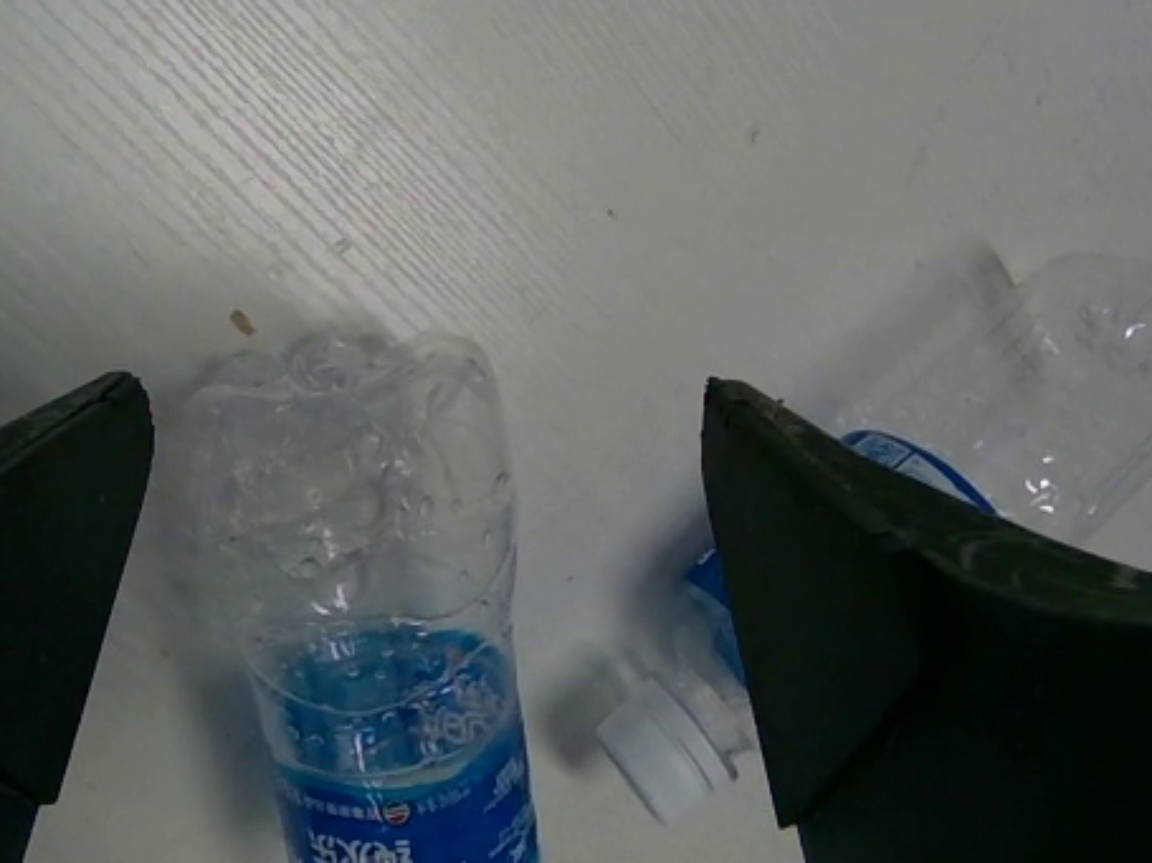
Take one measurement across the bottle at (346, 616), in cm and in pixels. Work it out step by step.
True size ≈ 5.9 cm
Opposite edges: (232, 624), (507, 605)
Size in the image = √((507 - 232)² + (624 - 605)²) = 276 px
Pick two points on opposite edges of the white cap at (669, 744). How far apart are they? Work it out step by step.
True size ≈ 2.3 cm
Opposite edges: (625, 778), (698, 723)
Size in the image = √((698 - 625)² + (778 - 723)²) = 91 px
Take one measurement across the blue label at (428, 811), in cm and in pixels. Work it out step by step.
True size ≈ 5.1 cm
Opposite edges: (288, 833), (531, 796)
Size in the image = √((531 - 288)² + (833 - 796)²) = 246 px
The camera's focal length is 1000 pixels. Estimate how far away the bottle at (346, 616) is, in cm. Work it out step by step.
Depth = focal length · true size / size in the image = 1000 · 5.9 / 276 = 21.4 cm
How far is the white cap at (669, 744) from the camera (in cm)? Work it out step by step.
Depth = focal length · true size / size in the image = 1000 · 2.3 / 91 = 25.3 cm
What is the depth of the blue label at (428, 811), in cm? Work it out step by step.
Depth = focal length · true size / size in the image = 1000 · 5.1 / 246 = 20.7 cm
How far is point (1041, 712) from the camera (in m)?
0.06
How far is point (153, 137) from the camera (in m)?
0.22
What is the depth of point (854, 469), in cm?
10.4
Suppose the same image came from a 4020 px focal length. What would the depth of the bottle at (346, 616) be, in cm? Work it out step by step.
Depth = focal length · true size / size in the image = 4020 · 5.9 / 276 = 85.9 cm
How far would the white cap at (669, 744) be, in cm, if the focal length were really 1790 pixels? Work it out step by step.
Depth = focal length · true size / size in the image = 1790 · 2.3 / 91 = 45.2 cm
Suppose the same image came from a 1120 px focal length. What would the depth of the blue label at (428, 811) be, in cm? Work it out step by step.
Depth = focal length · true size / size in the image = 1120 · 5.1 / 246 = 23.2 cm
